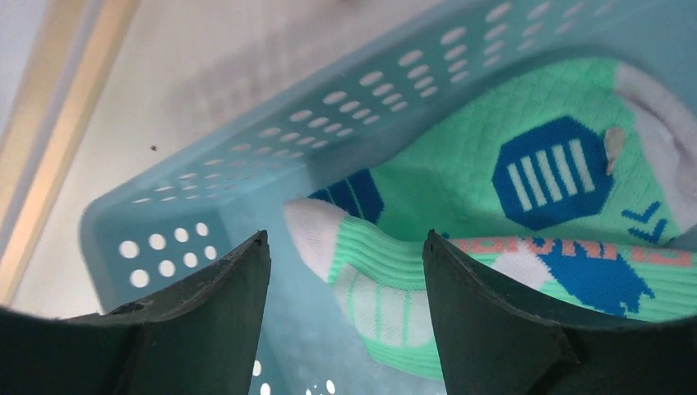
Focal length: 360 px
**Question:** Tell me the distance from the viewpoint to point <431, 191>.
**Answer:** 17 cm

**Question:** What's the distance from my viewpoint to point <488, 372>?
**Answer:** 8 cm

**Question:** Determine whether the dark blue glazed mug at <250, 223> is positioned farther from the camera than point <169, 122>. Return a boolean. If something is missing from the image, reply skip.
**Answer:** skip

